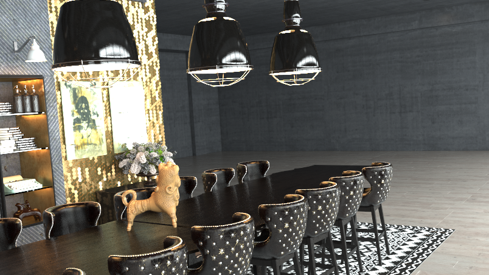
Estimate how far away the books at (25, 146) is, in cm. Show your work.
Edge pixels: (16, 145), (36, 146)
Actual span ≈ 25.3 cm
Apparent span = √((36 - 16)² + (146 - 145)²) = 20 px
Focal length ≈ 540 px
Depth = focal length × actual span / apparent span = 540 × 25.3 / 20 = 683.1 cm
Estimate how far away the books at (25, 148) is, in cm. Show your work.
Edge pixels: (14, 149), (36, 147)
Actual span ≈ 28.0 cm
Apparent span = √((36 - 14)² + (149 - 147)²) = 22 px
Depth = focal length × actual span / apparent span = 540 × 28.0 / 22 = 687.3 cm
